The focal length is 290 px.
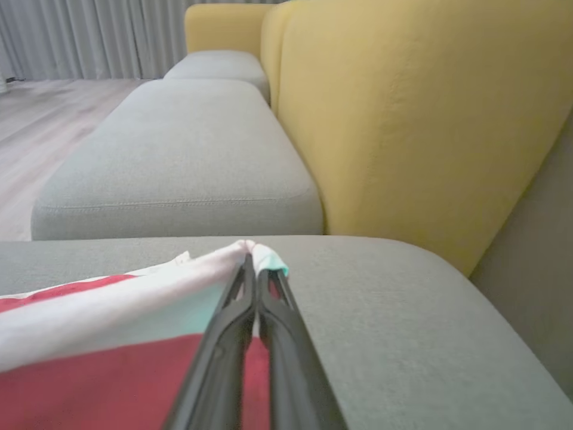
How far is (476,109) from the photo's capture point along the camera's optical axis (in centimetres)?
44.2

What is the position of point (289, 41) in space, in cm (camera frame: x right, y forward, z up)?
(0.9, 118.0, 66.2)

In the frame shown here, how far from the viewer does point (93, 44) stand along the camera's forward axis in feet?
9.623

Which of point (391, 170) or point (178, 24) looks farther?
point (178, 24)

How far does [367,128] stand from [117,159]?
1.597ft

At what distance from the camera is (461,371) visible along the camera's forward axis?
256 millimetres

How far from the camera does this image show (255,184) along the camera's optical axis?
58.1 cm

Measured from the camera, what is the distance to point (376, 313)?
0.978ft

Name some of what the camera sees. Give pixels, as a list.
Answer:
- garment (49, 370)

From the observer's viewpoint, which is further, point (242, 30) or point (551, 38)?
point (242, 30)

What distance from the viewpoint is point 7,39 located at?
8.989 feet

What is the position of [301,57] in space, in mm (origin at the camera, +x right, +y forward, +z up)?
(44, 951, 484)

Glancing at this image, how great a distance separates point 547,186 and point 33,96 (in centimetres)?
338.6

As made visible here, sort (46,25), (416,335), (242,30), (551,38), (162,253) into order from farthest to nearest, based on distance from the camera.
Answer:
(46,25)
(242,30)
(551,38)
(162,253)
(416,335)

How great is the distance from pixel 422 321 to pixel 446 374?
56 millimetres

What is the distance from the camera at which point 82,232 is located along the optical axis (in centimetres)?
49.3

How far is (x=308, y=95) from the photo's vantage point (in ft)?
2.705

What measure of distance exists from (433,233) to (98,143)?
0.739 meters
